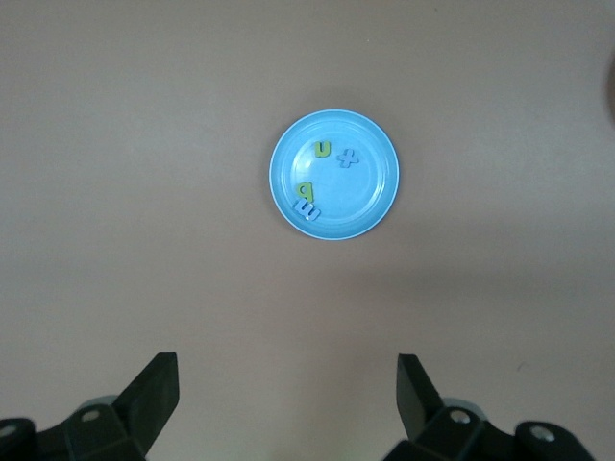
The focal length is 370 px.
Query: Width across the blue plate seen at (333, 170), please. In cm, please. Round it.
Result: 20 cm.
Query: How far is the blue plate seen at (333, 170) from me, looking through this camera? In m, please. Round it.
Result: 0.59 m.
